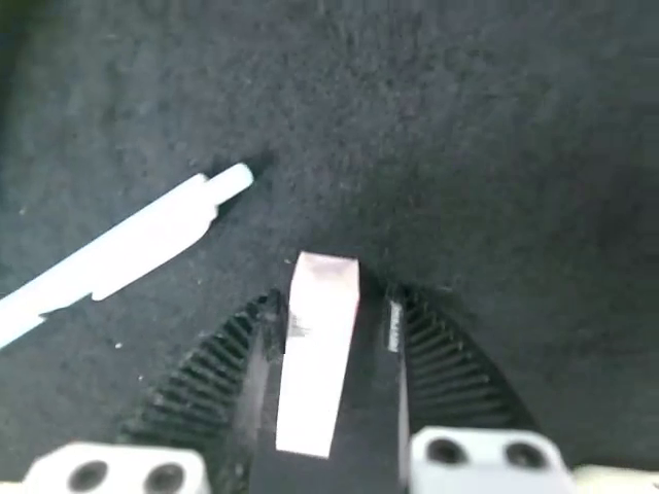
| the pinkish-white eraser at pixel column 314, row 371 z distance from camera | 12.9 centimeters |
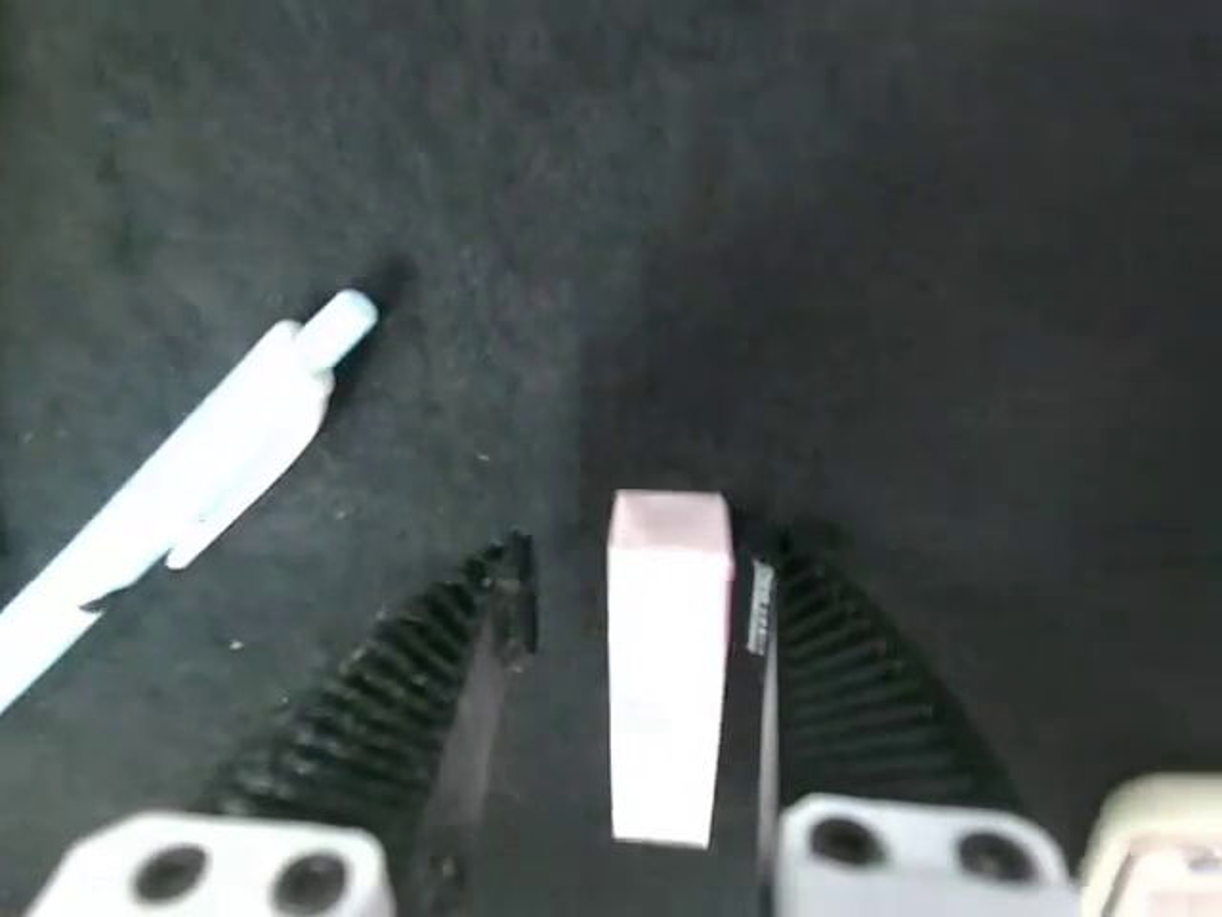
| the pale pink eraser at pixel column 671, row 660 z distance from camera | 12.4 centimeters |
